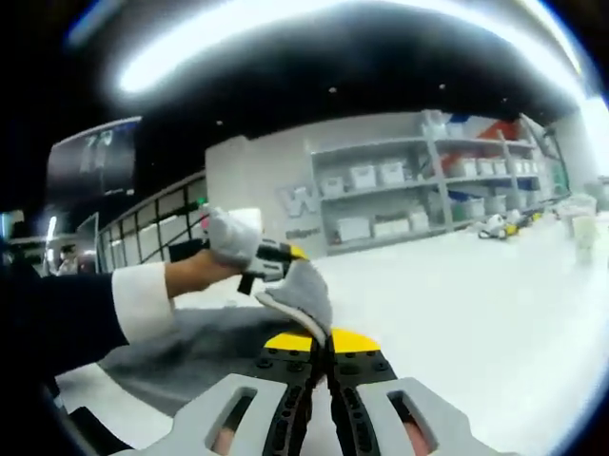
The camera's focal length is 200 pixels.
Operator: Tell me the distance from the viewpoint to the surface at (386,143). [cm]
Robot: 213.5 centimetres
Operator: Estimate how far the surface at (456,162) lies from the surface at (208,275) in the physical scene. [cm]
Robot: 302.7 centimetres
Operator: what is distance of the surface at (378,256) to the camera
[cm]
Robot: 82.8 centimetres
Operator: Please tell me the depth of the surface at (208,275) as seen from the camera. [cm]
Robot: 25.6 centimetres
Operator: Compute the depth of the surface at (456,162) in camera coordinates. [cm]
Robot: 217.6 centimetres
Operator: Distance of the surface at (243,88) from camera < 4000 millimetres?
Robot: yes
